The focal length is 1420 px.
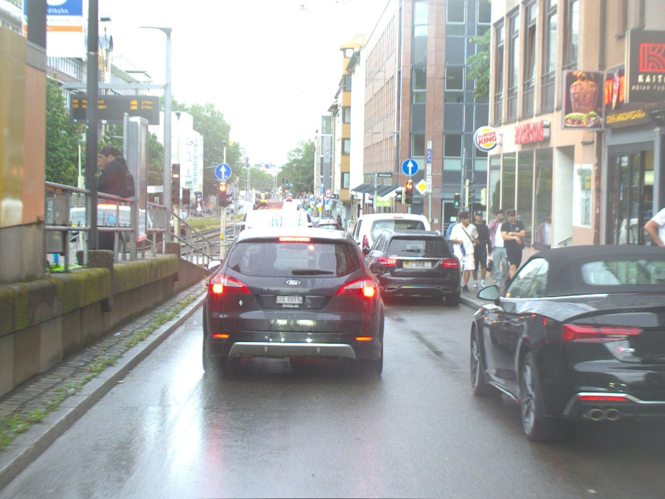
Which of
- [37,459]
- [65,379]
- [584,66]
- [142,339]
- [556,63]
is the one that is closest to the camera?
[37,459]

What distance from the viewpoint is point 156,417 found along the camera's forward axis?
11.2 metres

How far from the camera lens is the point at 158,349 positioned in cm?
1633

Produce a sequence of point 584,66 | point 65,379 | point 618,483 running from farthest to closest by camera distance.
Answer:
1. point 584,66
2. point 65,379
3. point 618,483

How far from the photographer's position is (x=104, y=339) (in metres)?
15.9

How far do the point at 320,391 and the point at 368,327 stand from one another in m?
0.74

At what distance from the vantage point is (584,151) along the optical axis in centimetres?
2924

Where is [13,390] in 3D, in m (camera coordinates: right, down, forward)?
(-2.48, 1.08, 11.01)

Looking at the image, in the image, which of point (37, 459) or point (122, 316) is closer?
point (37, 459)

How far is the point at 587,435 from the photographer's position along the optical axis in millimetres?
9346

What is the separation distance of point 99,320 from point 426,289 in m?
12.3

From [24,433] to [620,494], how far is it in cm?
388

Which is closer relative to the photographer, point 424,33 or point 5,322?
point 5,322

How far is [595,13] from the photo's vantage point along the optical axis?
26.8m

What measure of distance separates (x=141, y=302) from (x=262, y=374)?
6661 millimetres

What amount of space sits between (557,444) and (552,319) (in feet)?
2.73

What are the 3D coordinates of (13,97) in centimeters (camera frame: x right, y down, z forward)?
(-247, -117, 1102)

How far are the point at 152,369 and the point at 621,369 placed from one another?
665cm

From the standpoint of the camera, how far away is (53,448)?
9.22m

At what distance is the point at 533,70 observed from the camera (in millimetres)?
34120

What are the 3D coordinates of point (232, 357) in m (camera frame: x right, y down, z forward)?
(-0.93, 1.00, 13.26)

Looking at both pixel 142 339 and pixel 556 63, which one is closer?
pixel 142 339

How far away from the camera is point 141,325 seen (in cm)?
1903
